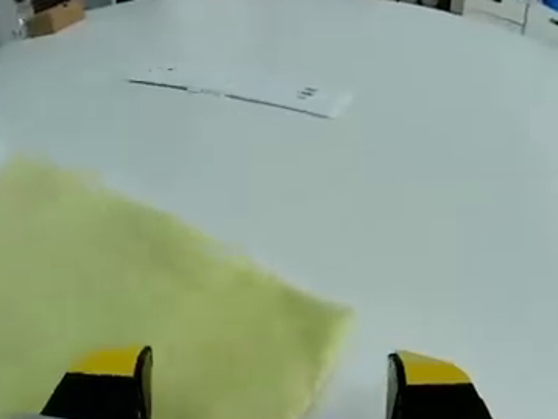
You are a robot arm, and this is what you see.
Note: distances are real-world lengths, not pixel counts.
The Euclidean distance from the spot at (204, 139) to the spot at (176, 287) measures 151 mm.
The depth of the spot at (176, 287) is 172 mm.
Seen from the camera, the spot at (234, 162) lies at a depth of 255 mm.
The straight-line distance between the spot at (303, 86) and the spot at (362, 355) is 275 mm.
Seen from the camera, the spot at (303, 86) lies at a depth of 333 mm.
